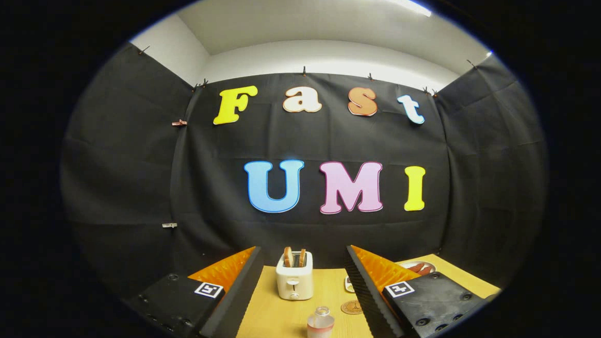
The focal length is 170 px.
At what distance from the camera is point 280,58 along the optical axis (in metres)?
1.199

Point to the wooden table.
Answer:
(272,319)

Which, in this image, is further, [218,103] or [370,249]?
[218,103]

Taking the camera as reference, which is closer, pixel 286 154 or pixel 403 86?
pixel 286 154

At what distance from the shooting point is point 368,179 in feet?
2.887

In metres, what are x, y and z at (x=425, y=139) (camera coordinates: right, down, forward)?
(0.896, -0.264, 0.963)

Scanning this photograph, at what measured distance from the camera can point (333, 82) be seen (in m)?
1.052

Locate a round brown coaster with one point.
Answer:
(351,306)

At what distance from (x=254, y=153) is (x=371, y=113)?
0.790 metres

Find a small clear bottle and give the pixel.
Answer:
(321,324)

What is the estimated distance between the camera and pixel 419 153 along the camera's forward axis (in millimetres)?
934

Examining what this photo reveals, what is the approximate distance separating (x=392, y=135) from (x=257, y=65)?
1.264 meters

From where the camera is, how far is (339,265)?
0.772 metres

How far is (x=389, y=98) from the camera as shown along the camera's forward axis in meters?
1.034

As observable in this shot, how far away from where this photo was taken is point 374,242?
0.800 metres

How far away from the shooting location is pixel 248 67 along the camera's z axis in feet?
3.845

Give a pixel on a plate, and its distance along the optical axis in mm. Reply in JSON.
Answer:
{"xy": [420, 268], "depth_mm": 509}

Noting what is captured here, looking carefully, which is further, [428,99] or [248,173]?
[428,99]

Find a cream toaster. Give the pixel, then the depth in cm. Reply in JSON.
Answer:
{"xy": [294, 280], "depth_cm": 42.1}

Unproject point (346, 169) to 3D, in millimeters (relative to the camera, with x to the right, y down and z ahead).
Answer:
(248, 3, 893)

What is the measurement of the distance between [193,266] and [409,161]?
1587 mm

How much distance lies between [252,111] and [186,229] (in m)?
0.930
